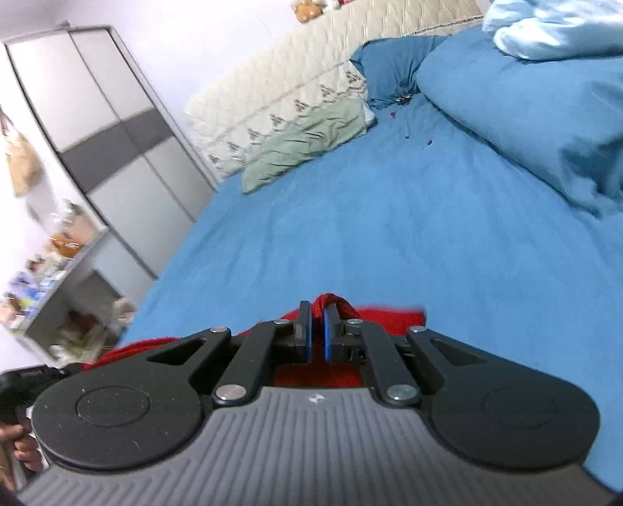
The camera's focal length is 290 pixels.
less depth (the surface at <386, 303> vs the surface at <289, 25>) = surface at <386, 303>
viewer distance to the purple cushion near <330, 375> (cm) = no purple cushion visible
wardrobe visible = true
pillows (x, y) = <303, 140>
